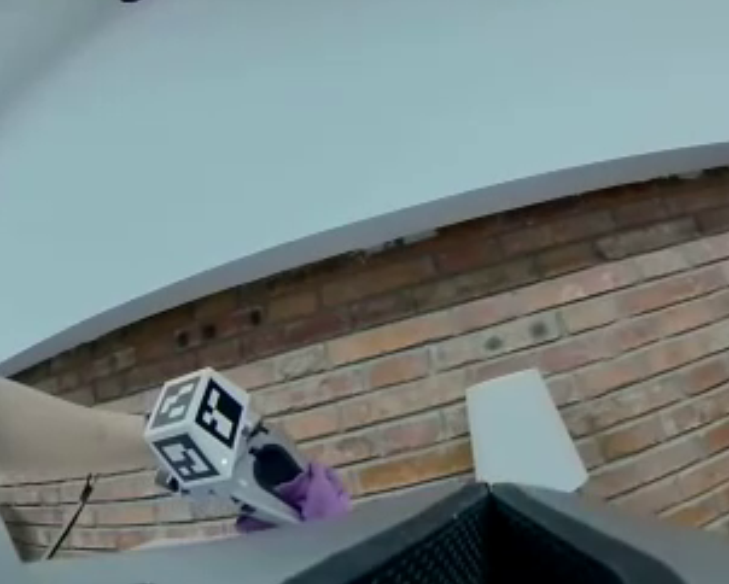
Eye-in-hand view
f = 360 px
depth at pixel (191,56) (millimetres): 942
range pixel (549,42) to pixel (191,56) (millimetres): 924
pixel (556,310) depth estimate (millimetres): 584
pixel (261,471) → pixel (655,228) length (millimetres): 778
depth at pixel (655,228) (millimetres): 557
d(pixel (525,133), pixel (551,107)) (millimetres): 84
measured depth of pixel (525,133) (millimetres): 555
